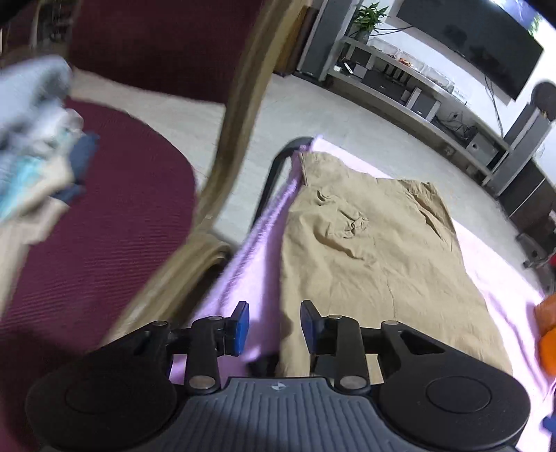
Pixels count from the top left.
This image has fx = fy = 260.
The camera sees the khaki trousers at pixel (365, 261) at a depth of 25 cm.
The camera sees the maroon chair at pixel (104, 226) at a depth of 16 cm.
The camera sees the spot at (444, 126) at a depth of 170 cm.
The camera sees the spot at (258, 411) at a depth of 5 cm.
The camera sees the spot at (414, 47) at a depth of 139 cm.
